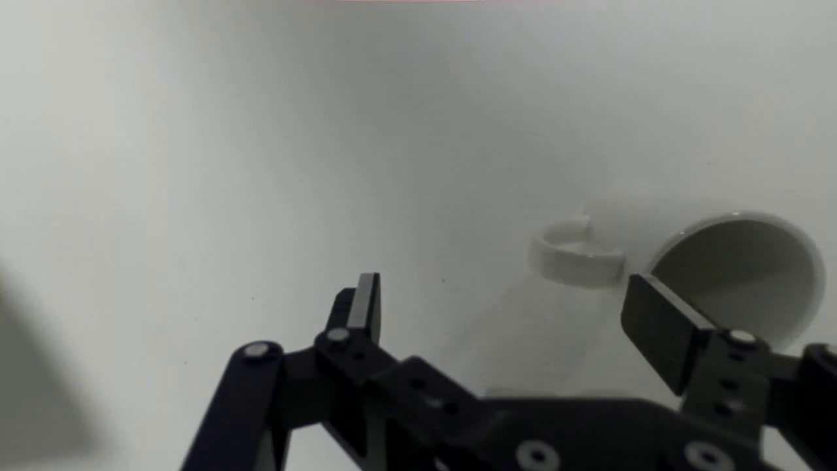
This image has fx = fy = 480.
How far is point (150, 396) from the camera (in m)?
0.34
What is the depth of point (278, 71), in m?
0.27
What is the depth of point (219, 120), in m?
0.28
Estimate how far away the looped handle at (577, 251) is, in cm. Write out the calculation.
Actual span ≈ 4.4 cm
Edge pixels: (572, 286), (584, 216)
Apparent span = √((584 − 572)² + (286 − 216)²) = 71 px
Distance = focal length × actual span ÷ apparent span = 480 × 4.4 ÷ 71 = 29.7 cm
